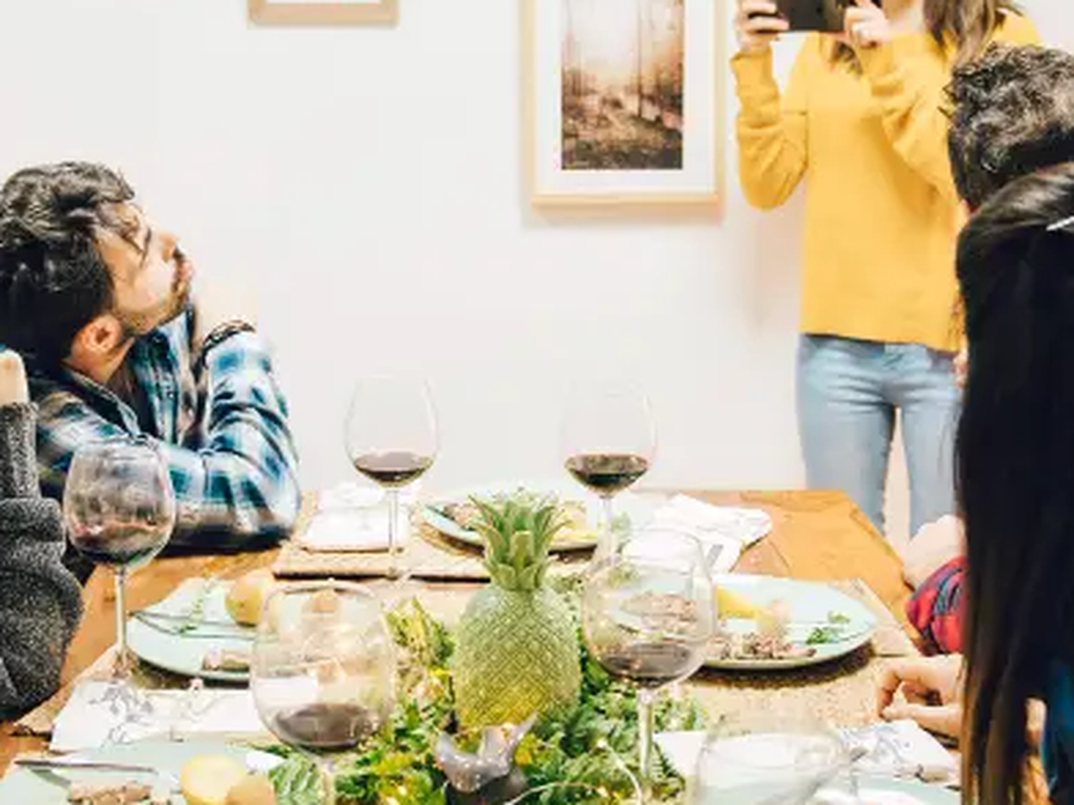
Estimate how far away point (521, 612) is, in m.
1.48
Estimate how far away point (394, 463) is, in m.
1.91
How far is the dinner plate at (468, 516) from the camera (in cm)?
229.1
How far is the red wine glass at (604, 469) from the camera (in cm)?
184.8
